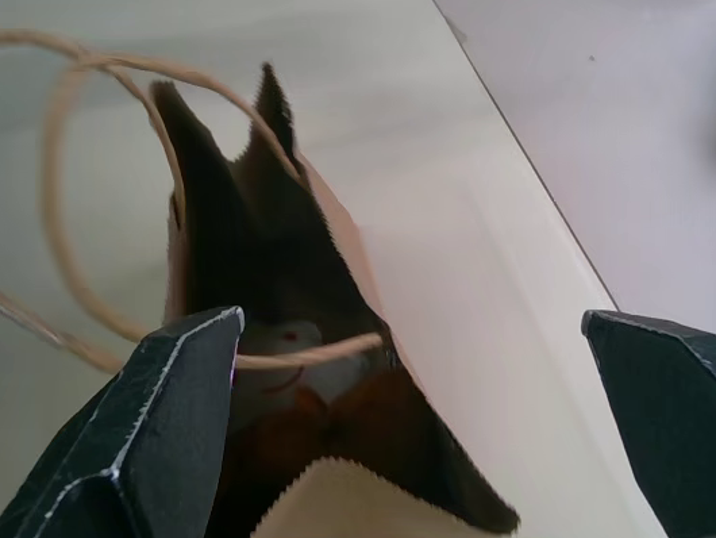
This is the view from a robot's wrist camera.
Tell me how far into the scene point (208,376) sits, measured from the camera.
[a] 8.5 centimeters [b] 5.0 centimeters [c] 3.0 centimeters
[a] 8.5 centimeters

how far past point (415,239) is point (619,42), depth-wise
[a] 33.3 centimeters [b] 11.3 centimeters [c] 19.4 centimeters
[b] 11.3 centimeters

closest to cam between point (697,81) and point (703,339)?
[a] point (697,81) [b] point (703,339)
[b] point (703,339)

Need the farther of point (524,353) and point (630,453) from the camera.
[a] point (524,353) [b] point (630,453)
[a] point (524,353)

Any idea how far point (697,81) is from point (630,453)?
[a] 67.0 centimeters [b] 45.9 centimeters
[b] 45.9 centimeters

How distant is point (208,376) from point (619,42)?
[a] 49.3 centimeters [b] 33.7 centimeters
[a] 49.3 centimeters

Now find how far point (703,339) is from point (415,239).
[a] 26.8 centimeters [b] 14.6 centimeters
[a] 26.8 centimeters

